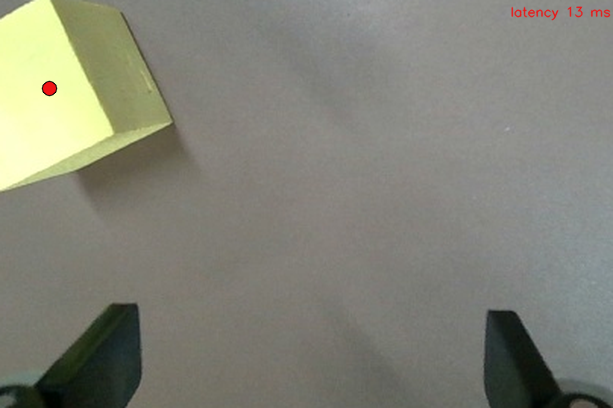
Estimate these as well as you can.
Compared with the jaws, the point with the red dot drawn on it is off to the left.
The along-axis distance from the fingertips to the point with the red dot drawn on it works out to 0.079 meters.
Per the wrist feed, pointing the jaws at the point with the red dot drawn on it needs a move up.
